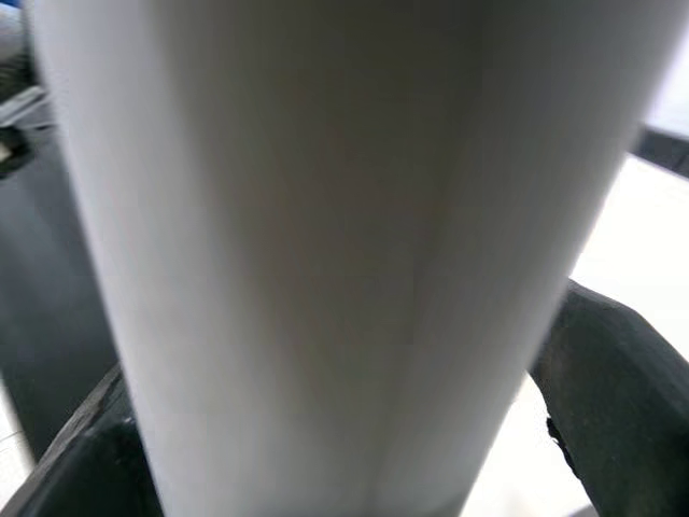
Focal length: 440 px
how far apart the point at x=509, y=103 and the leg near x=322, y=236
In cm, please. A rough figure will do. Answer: 2
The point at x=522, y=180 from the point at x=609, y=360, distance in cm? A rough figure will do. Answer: 4
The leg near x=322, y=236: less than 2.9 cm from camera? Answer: nope
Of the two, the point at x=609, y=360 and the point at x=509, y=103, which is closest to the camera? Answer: point at x=509, y=103
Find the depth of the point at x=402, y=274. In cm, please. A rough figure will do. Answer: 4
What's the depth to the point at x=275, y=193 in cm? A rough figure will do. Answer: 4
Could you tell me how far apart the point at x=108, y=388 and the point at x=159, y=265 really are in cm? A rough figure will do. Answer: 3
